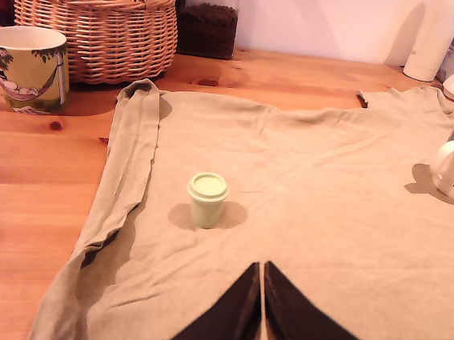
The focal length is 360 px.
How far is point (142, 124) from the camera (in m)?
0.44
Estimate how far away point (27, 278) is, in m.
0.26
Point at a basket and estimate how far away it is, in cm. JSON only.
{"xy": [101, 39], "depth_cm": 45.8}
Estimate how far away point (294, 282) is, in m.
0.29
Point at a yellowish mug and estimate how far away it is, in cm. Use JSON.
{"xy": [29, 66], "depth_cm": 39.1}
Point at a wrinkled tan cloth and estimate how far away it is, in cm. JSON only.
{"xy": [324, 238], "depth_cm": 33.5}
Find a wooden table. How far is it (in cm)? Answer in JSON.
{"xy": [37, 190], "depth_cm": 33.2}
